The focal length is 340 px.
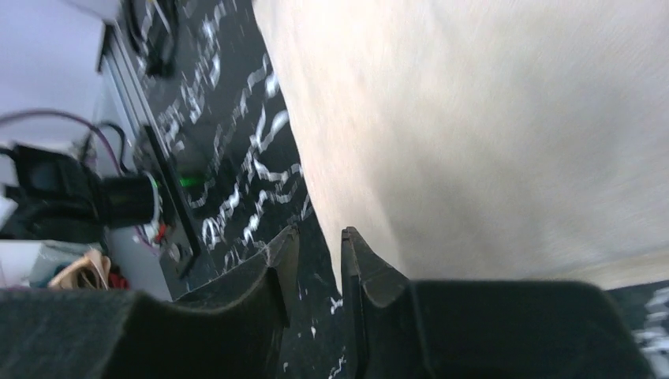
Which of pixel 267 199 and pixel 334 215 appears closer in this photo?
pixel 334 215

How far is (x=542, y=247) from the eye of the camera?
0.131 m

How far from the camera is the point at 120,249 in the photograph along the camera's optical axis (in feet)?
1.865

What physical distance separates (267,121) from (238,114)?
0.041 metres

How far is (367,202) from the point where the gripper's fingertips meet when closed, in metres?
0.052

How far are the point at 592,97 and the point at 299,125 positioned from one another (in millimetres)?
159

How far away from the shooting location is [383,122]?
0.588ft

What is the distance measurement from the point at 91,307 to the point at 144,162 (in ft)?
1.508

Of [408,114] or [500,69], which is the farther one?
[408,114]

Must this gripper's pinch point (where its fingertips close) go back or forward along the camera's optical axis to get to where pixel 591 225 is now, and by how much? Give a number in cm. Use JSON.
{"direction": "back", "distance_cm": 2.9}

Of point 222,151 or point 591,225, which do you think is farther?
point 222,151

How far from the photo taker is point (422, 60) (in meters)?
0.160

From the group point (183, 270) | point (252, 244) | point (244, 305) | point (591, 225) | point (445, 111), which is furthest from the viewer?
point (183, 270)

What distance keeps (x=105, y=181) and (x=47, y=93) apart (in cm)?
30.9

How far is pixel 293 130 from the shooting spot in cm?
23.4

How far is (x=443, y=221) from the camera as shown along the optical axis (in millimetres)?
160

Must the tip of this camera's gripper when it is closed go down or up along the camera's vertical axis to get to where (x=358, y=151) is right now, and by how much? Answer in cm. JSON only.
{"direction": "up", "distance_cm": 4.1}

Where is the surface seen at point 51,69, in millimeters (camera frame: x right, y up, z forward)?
(-425, 186, 507)

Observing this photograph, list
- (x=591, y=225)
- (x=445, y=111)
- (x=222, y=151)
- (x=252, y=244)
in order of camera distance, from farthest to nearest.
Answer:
1. (x=222, y=151)
2. (x=252, y=244)
3. (x=445, y=111)
4. (x=591, y=225)

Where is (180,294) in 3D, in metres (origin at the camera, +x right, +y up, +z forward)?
(-0.183, -0.120, 0.401)

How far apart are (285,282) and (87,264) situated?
56.6 cm

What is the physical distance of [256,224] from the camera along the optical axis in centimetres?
27.7

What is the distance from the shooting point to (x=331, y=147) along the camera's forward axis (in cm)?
20.8

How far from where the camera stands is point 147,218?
38.6 cm

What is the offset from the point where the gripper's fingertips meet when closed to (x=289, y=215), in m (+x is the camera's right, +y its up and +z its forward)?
(-0.025, 0.001, 0.097)

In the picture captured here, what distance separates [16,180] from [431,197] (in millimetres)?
334

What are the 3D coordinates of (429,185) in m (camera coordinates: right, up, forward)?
(0.045, 0.003, 0.163)
